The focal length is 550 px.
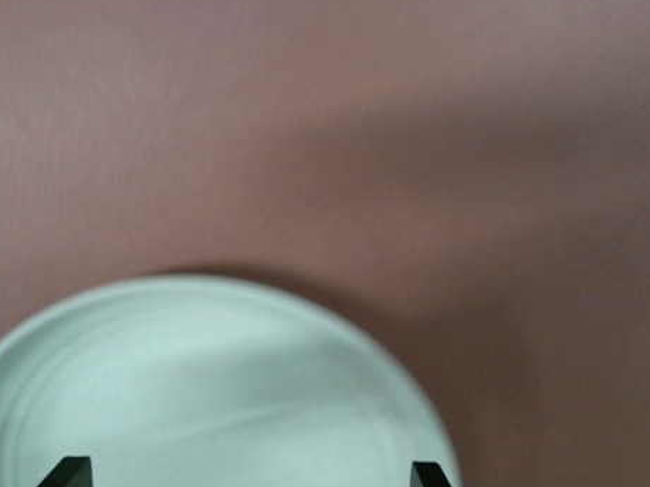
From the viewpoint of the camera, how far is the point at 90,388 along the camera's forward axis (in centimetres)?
20.7

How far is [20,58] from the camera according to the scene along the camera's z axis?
186 millimetres

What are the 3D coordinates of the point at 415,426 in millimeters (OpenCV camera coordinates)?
(34, 69, 204)

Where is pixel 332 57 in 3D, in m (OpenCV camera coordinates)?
(0.002, -0.063, 0.193)

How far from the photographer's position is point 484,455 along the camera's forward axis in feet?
0.743

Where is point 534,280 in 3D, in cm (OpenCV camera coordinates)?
(7.9, 1.4, 21.3)

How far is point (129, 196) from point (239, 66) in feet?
0.198

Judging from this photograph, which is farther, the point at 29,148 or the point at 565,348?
the point at 565,348

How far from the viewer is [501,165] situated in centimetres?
20.4

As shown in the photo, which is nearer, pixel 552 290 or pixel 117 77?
pixel 117 77

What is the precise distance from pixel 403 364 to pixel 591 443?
87mm

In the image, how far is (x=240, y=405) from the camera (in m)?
0.212

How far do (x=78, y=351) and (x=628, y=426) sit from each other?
8.75 inches

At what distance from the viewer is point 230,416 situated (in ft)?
0.697

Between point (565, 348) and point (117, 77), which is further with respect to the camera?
point (565, 348)

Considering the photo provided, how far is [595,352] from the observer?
221mm

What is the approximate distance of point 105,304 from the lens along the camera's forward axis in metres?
0.186

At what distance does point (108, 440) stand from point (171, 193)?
104 mm

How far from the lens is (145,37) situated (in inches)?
7.38

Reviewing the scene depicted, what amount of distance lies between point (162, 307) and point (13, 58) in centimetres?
10.0

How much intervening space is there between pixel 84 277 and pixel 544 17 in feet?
0.613
